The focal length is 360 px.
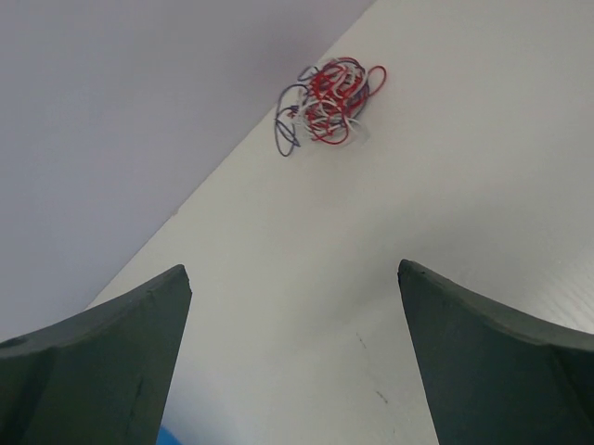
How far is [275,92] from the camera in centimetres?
36.8

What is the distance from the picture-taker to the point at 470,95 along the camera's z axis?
280 mm

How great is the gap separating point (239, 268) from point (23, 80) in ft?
0.758

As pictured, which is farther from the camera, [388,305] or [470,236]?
[388,305]

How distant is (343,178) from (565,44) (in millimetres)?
184

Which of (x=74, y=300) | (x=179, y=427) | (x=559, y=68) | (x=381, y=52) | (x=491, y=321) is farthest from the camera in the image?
(x=74, y=300)

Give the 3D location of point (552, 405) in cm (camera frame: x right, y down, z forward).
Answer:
(4.4, 3.1, 6.2)

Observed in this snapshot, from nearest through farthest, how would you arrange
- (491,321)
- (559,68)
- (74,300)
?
(491,321)
(559,68)
(74,300)

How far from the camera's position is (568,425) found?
0.201 ft

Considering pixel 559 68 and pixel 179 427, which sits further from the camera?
pixel 179 427

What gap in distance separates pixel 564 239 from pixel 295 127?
0.804 feet

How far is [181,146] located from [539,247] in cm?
32.2

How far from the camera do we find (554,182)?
0.792 ft

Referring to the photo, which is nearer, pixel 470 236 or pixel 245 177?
pixel 470 236

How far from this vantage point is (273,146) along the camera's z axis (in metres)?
0.376

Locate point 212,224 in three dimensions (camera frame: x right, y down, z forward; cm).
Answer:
(-9.6, -0.3, 40.4)

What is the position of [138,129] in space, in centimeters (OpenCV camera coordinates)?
(-14.4, -8.9, 32.6)

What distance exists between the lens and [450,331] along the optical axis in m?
0.102

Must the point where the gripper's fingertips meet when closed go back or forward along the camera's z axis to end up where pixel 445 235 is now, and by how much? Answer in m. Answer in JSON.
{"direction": "forward", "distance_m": 0.123}

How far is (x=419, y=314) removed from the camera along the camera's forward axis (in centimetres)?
12.7

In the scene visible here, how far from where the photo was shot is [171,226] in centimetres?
44.0

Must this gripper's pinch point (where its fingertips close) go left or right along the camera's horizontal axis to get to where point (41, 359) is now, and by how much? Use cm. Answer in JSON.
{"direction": "left", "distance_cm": 4.4}

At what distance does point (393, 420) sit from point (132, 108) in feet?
1.077

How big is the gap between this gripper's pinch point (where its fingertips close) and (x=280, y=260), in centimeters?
19.9

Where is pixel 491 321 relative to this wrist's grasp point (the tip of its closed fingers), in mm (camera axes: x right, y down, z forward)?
(47, 4, -65)

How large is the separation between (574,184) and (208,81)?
0.964 ft

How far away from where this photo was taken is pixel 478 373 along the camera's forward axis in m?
0.086
